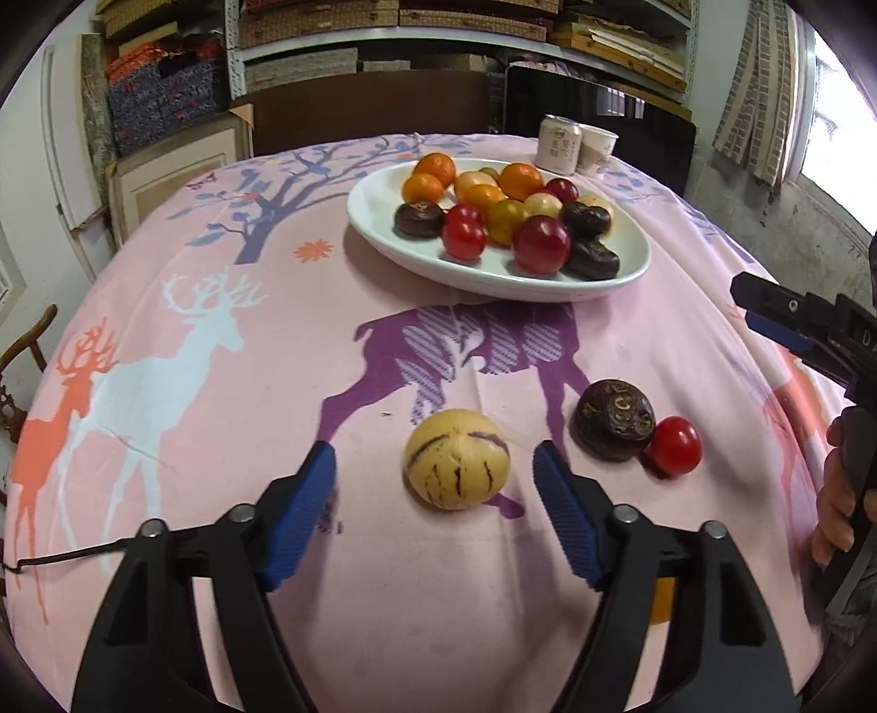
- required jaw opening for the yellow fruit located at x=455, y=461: 4 cm
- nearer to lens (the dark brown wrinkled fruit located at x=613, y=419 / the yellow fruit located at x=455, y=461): the yellow fruit
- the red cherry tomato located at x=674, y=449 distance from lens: 13 cm
